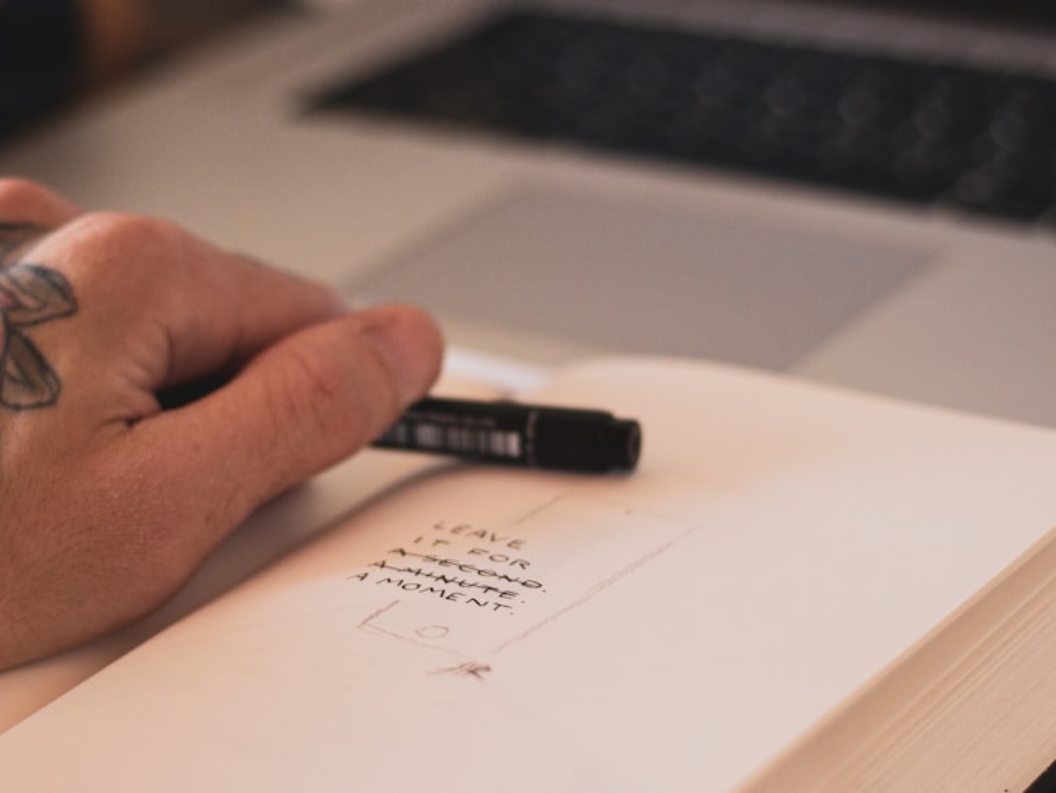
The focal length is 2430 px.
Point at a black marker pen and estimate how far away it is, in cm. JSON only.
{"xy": [518, 434], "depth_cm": 44.4}
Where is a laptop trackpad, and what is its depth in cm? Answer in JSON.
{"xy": [646, 279], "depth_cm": 57.9}
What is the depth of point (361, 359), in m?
0.45
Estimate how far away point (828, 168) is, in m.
0.63
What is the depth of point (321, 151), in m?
0.68
